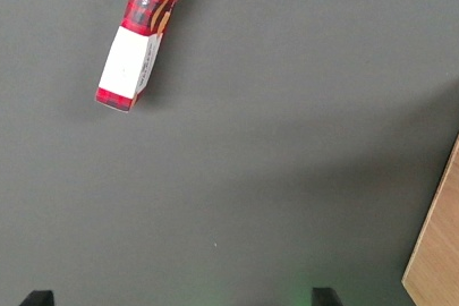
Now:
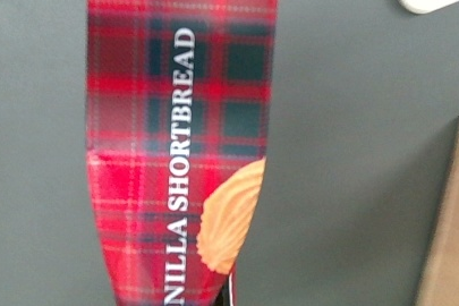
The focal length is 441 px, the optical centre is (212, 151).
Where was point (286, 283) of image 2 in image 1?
[288, 194]
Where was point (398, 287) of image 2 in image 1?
[395, 225]
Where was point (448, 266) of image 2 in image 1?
[442, 206]
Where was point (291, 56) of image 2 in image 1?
out of view
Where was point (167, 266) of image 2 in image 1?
moved
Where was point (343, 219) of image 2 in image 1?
[350, 144]
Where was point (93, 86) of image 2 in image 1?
moved
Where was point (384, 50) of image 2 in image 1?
out of view
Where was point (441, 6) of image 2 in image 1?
out of view
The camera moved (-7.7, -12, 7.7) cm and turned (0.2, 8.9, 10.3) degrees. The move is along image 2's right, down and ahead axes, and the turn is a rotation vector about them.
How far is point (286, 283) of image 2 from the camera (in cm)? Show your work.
Same point in image 1: (288, 194)
Lens distortion: small
Corrected for the turn = (288, 194) rotated by (-0.2, -8.9, -10.3) degrees = (226, 187)
Shift in y = 187 - 283 = -96 px
Pixels from centre = 187 - 151 = 36 px
Depth = (focal length · move down - pixels from centre · move ahead) / shift = (441 · (-12) - 36 · 7.7) / (-96) = (-5292 - 277.2) / (-96) = -5569.2 / (-96) = 58.0 cm
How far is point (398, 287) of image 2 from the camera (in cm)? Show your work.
Same point in image 1: (395, 225)
Lens distortion: small
Corrected for the turn = (395, 225) rotated by (-0.2, -8.9, -10.3) degrees = (329, 196)
Shift in y = 196 - 287 = -91 px
Pixels from centre = 196 - 151 = 45 px
Depth = (focal length · move down - pixels from centre · move ahead) / shift = (441 · (-12) - 45 · 7.7) / (-91) = (-5292 - 346.5) / (-91) = -5638.5 / (-91) = 62.0 cm
